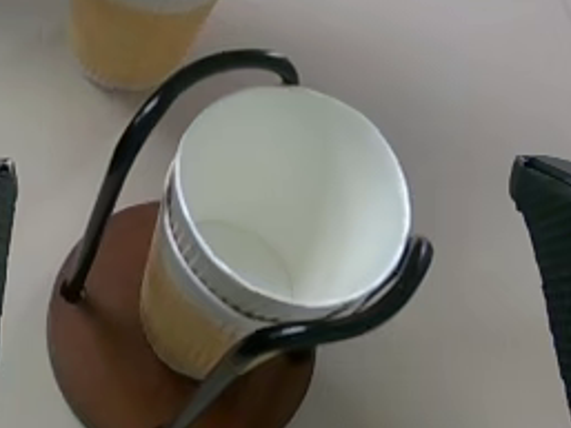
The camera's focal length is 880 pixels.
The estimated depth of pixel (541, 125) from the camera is 47 centimetres.
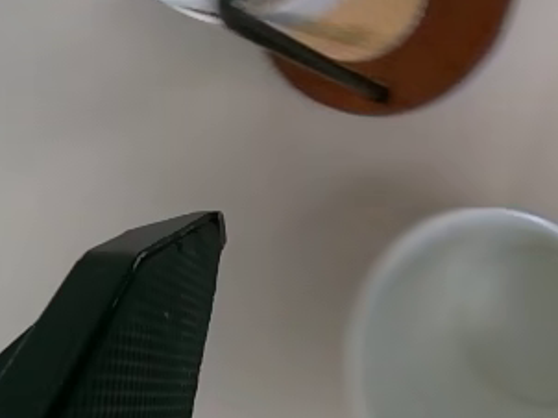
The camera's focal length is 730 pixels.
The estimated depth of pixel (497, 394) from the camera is 23 centimetres.
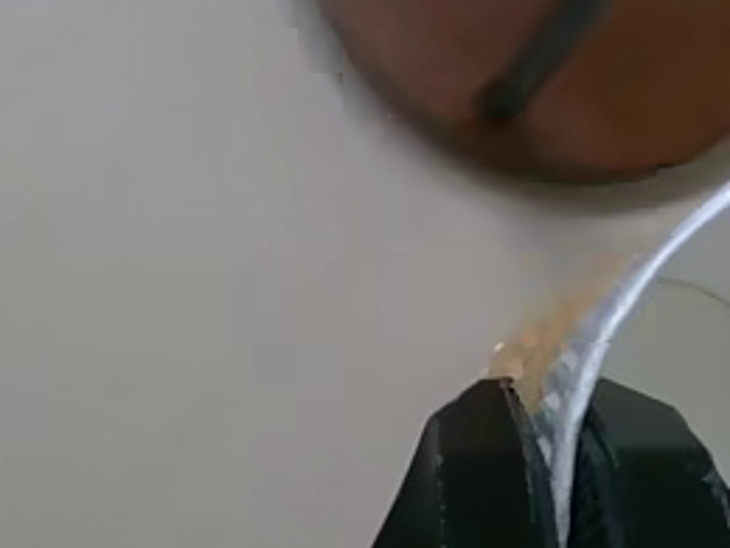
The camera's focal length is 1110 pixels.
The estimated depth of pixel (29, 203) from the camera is 19 centimetres.
